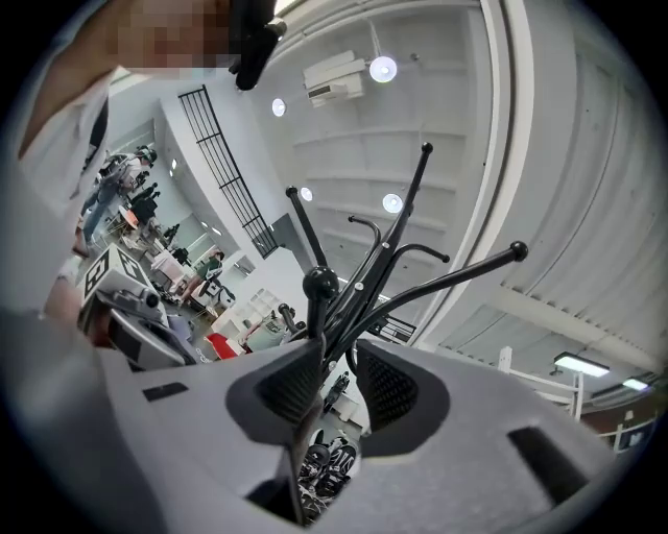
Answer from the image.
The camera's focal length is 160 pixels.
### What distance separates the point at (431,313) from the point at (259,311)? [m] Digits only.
4.11

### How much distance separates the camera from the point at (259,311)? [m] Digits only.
4.07

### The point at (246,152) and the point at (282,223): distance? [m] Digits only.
3.03

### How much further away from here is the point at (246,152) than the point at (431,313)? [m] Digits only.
2.01

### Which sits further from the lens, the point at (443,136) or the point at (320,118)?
point at (320,118)

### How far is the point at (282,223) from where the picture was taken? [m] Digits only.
6.36

